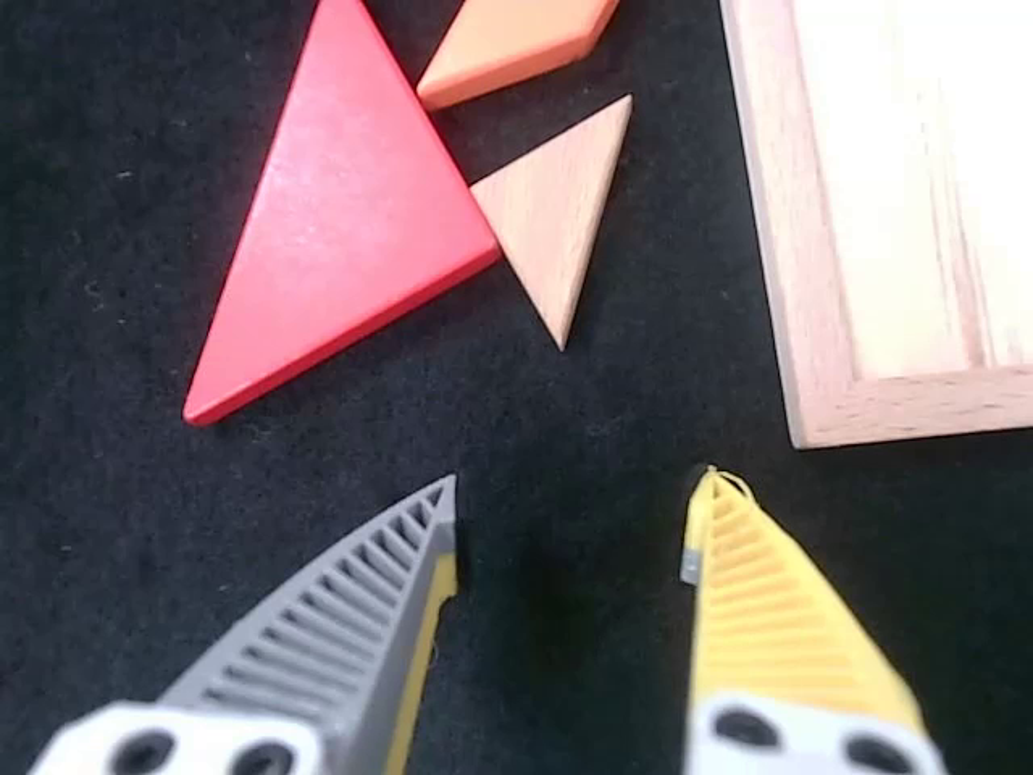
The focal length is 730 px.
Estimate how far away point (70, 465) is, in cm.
14.6
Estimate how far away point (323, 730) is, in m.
0.074
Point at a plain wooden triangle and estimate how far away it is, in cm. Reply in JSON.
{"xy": [559, 209], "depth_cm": 13.9}
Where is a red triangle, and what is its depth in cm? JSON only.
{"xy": [331, 218], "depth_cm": 14.0}
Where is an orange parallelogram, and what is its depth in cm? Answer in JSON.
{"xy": [518, 42], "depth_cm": 13.8}
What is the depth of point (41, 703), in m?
0.142
